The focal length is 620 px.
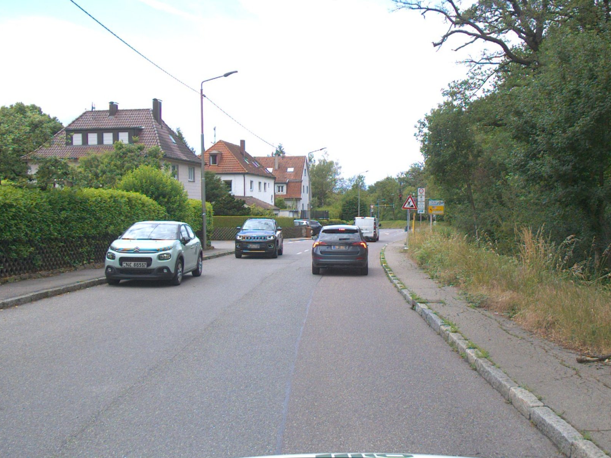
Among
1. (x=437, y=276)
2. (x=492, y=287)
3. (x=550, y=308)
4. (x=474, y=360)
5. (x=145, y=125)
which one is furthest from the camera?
(x=145, y=125)

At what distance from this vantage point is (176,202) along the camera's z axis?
25.7m

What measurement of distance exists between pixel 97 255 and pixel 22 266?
4339 mm

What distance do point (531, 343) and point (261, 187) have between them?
73.3 m

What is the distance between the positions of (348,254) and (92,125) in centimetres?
4394

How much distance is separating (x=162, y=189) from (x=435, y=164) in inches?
741

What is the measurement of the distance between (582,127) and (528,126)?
2.03 meters

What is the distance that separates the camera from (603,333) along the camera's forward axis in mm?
6965

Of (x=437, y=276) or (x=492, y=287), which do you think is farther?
(x=437, y=276)

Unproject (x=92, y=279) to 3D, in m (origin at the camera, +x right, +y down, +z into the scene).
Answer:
(-5.11, 1.16, 15.06)

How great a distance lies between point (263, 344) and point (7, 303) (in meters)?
5.11

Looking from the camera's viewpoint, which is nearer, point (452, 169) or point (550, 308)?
point (550, 308)

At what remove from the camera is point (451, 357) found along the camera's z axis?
7.45 metres

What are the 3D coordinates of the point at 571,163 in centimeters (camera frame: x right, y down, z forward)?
(664, -157, 1515)

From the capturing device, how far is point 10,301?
35.5ft

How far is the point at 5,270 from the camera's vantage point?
1383 cm

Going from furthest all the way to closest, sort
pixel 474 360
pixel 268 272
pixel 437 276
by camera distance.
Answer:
pixel 268 272
pixel 437 276
pixel 474 360

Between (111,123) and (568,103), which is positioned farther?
(111,123)

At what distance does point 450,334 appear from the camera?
27.6 ft

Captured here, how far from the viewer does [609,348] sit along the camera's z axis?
6806 mm

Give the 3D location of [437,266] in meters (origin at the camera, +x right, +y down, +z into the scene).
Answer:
(3.88, 1.05, 17.99)

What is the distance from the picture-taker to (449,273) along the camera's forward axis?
1463 centimetres

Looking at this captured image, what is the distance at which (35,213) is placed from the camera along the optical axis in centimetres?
1496
